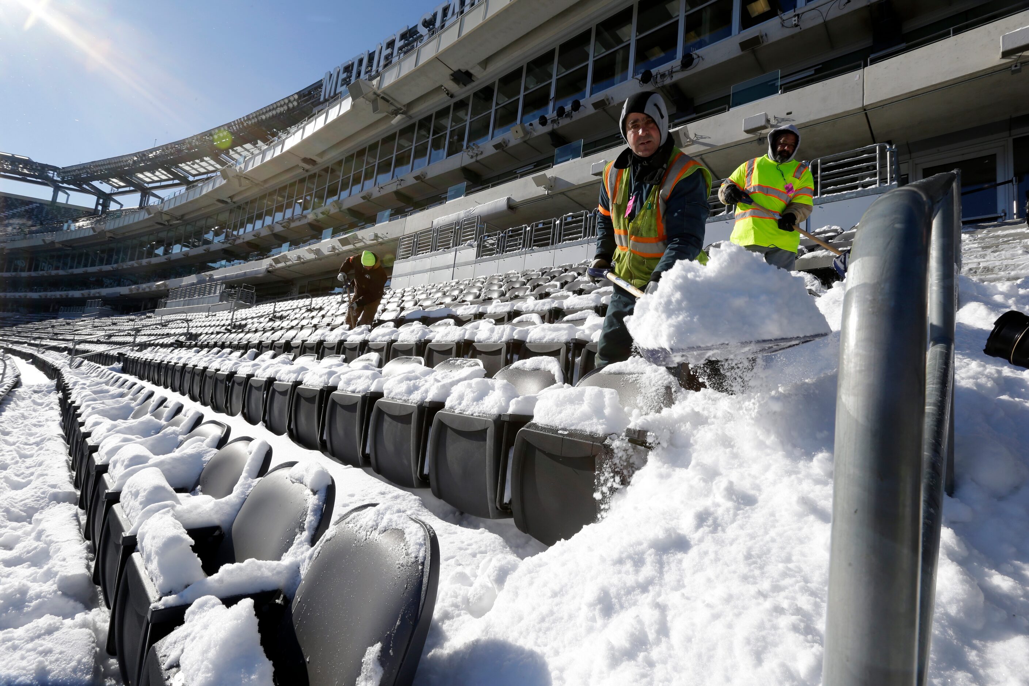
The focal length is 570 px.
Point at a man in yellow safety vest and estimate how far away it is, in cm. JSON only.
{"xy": [645, 215], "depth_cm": 281.2}
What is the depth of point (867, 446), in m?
0.779
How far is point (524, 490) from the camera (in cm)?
179.4
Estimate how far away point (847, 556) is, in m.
0.783
